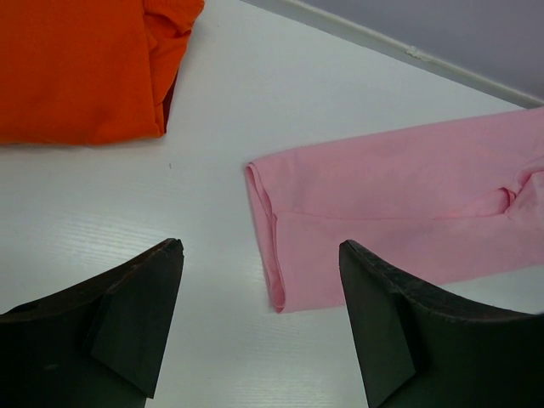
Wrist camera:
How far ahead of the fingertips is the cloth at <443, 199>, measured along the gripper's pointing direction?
0.219 m

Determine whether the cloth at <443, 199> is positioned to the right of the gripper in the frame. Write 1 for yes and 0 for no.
1

